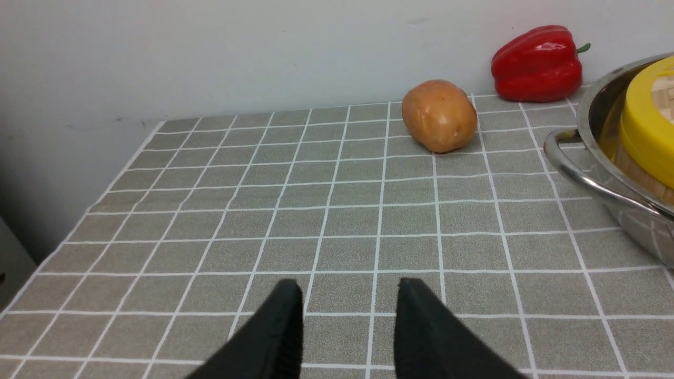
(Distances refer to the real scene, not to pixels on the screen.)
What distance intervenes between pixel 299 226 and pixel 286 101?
0.227 meters

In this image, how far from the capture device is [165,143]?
544mm

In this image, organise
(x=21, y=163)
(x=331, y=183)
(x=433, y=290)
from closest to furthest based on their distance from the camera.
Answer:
1. (x=433, y=290)
2. (x=331, y=183)
3. (x=21, y=163)

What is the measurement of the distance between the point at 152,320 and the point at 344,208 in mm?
165

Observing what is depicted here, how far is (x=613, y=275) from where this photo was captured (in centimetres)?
29.5

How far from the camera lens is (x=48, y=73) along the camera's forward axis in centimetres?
56.6

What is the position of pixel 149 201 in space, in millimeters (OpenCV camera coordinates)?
(-178, 6, 447)

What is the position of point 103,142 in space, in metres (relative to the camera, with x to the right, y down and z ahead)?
(-0.308, -0.070, 0.625)

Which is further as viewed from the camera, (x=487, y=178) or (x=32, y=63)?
(x=32, y=63)

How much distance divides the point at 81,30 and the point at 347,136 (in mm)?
319

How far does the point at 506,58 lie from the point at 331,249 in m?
0.265

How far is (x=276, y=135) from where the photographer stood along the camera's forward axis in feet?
1.694

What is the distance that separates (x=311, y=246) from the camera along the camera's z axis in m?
0.359

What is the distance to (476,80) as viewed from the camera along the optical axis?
518 mm

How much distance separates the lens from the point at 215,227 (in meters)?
0.398

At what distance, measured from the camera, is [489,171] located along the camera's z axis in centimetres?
40.0

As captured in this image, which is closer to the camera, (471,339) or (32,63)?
(471,339)
